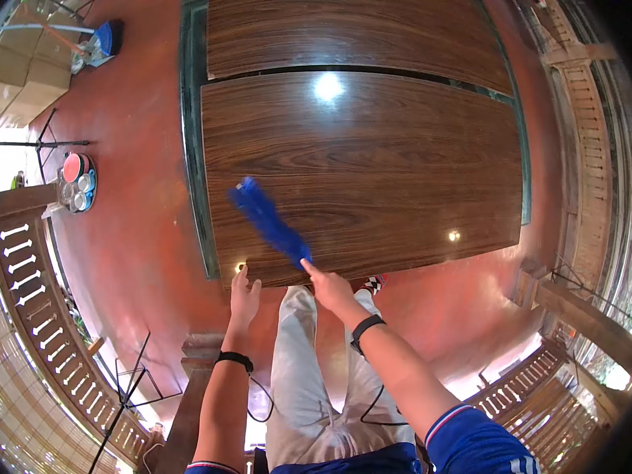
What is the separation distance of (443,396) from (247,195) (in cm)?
58.8

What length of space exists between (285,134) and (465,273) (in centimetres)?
121.6

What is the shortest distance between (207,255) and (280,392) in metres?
0.696

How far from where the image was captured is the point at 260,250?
621 mm

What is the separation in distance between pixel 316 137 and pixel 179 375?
60.34 inches

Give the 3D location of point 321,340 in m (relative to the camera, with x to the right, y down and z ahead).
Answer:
(0.035, 0.542, 1.188)

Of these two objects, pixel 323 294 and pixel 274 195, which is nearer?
pixel 323 294

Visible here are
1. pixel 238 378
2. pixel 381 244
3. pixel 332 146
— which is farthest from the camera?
pixel 381 244

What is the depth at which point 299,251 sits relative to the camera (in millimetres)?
631

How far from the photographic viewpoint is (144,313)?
1025mm

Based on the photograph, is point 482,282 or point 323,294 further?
point 482,282

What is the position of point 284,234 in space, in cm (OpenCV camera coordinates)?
(-8.1, -0.5, 61.6)

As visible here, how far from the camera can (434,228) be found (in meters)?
0.678

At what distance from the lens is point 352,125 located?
594 mm

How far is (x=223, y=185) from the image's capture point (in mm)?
583

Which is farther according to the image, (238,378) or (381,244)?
(381,244)

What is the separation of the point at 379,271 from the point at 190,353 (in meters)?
0.944

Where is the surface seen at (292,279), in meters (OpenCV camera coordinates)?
(-0.065, 0.119, 0.669)

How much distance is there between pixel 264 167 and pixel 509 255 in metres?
1.700

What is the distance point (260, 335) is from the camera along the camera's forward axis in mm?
1191

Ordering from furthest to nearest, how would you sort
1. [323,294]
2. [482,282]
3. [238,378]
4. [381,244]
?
[482,282] → [381,244] → [323,294] → [238,378]

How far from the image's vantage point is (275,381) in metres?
0.563

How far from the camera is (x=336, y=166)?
606mm
